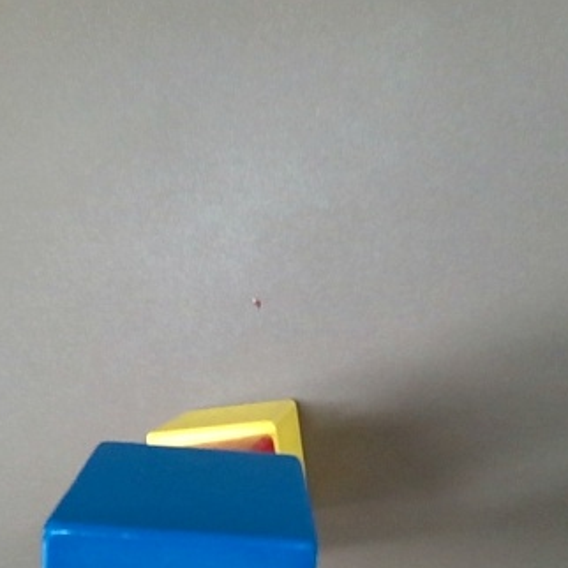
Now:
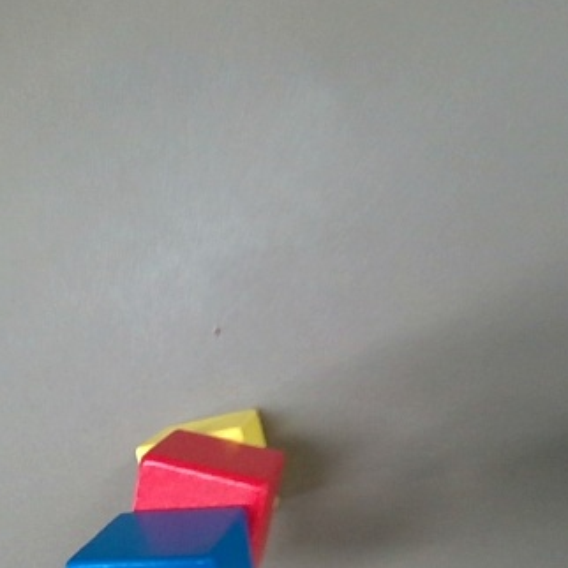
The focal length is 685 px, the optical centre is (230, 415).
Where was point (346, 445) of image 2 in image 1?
[398, 452]
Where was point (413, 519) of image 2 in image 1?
[469, 548]
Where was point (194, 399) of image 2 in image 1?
[223, 381]
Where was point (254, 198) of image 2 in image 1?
[318, 146]
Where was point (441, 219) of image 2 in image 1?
[546, 189]
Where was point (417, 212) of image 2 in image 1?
[516, 178]
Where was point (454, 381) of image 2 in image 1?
[538, 389]
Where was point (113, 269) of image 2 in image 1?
[142, 218]
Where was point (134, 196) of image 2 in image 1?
[175, 133]
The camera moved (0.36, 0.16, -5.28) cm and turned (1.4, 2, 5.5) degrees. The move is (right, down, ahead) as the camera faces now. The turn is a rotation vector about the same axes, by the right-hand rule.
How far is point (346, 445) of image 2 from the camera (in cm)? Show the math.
In image 1: (398, 452)
Lens distortion: small
Corrected for the turn = (398, 452) rotated by (-1.4, -2, -5.5) degrees = (377, 453)
Parallax in x = 377 - 346 = 31 px
Pixels from centre = 377 - 230 = 147 px
Depth = (focal length * move right - pixels from centre * move ahead) / parallax = (685 * 0.36 - 147 * (-5.28)) / 31 = (246.6 - (-776.16)) / 31 = 1022.76 / 31 = 33.0 cm
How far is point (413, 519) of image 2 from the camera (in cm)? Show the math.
In image 1: (469, 548)
Lens distortion: small
Corrected for the turn = (469, 548) rotated by (-1.4, -2, -5.5) degrees = (456, 541)
Parallax in x = 456 - 413 = 43 px
Pixels from centre = 456 - 230 = 226 px
Depth = (focal length * move right - pixels from centre * move ahead) / parallax = (685 * 0.36 - 226 * (-5.28)) / 43 = (246.6 - (-1193.28)) / 43 = 1439.88 / 43 = 33.5 cm
